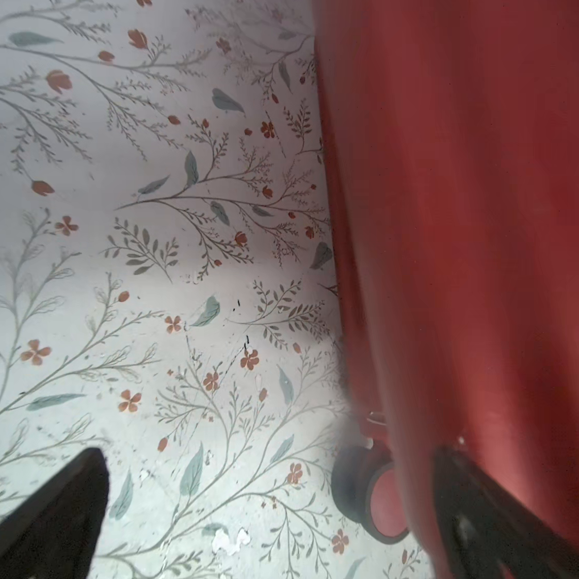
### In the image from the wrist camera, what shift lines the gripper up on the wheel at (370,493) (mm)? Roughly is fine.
right: 77 mm; down: 198 mm

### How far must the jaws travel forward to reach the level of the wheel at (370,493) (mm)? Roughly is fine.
about 115 mm

